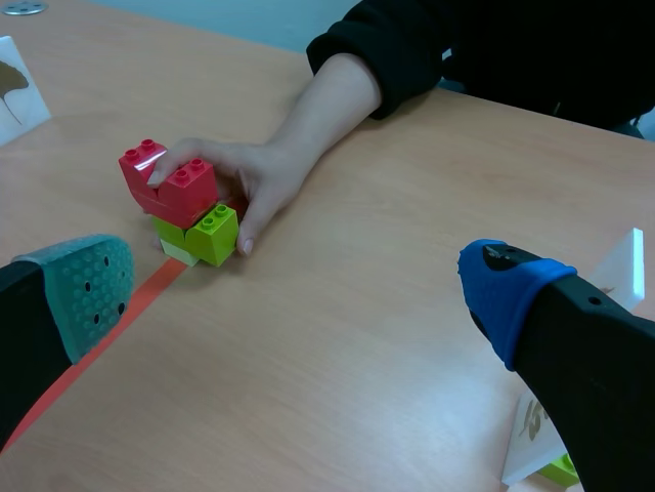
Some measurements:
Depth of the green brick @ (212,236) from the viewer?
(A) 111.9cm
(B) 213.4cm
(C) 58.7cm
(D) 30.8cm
(D)
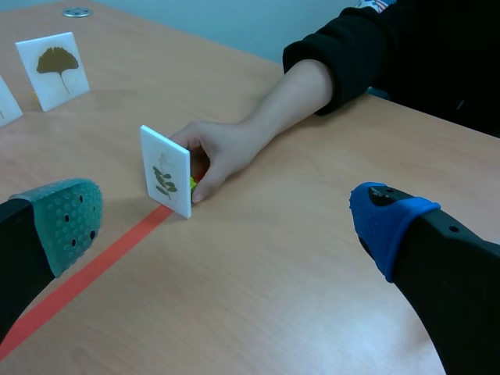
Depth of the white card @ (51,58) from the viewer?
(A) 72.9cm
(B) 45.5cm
(B)
